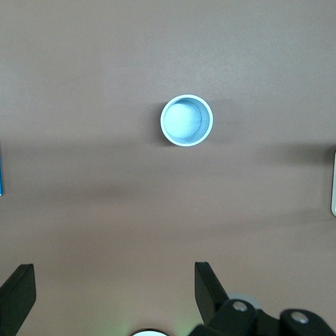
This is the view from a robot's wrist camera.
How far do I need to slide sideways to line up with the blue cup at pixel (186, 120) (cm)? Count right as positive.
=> +12.6
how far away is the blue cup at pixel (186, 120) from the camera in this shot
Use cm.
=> 56.1
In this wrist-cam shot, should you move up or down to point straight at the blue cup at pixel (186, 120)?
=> up
